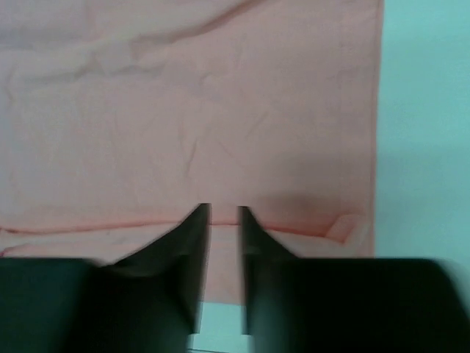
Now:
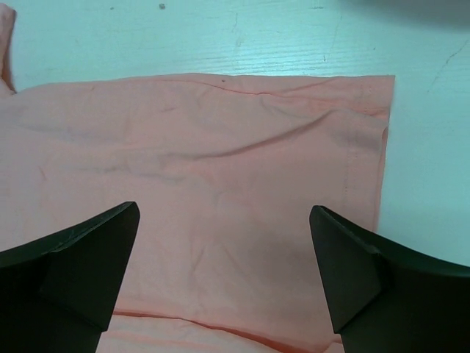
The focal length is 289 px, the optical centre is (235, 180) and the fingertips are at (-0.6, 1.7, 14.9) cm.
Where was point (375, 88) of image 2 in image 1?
out of view
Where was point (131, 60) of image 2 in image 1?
out of view
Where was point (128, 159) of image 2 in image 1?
[97, 57]
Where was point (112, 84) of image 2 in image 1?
out of view
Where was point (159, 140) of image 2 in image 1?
[127, 26]
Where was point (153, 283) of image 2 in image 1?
[148, 190]
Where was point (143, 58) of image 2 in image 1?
out of view
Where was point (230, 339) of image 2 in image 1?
[234, 231]
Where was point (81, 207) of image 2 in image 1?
[60, 124]
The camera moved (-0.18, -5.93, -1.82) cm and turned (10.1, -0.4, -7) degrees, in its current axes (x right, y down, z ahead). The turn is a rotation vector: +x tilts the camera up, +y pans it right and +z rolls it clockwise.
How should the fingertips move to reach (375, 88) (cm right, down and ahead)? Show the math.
Match in image 1: out of view, so can't triangulate
Estimated depth ~ 23.6 cm
Right of the camera ~ 11.6 cm
Down from the camera ~ -7.7 cm
Offset = (right, down, depth) - fingertips = (11.6, -7.7, 23.6) - (-0.6, 1.7, 14.9) = (12.2, -9.4, 8.7) cm
Between the fingers? no
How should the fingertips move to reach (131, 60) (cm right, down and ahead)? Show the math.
Match in image 1: out of view, so can't triangulate
Estimated depth ~ 29.0 cm
Right of the camera ~ -10.5 cm
Down from the camera ~ -12.2 cm
Offset = (right, down, depth) - fingertips = (-10.5, -12.2, 29.0) - (-0.6, 1.7, 14.9) = (-9.9, -13.9, 14.1) cm
Between the fingers? no
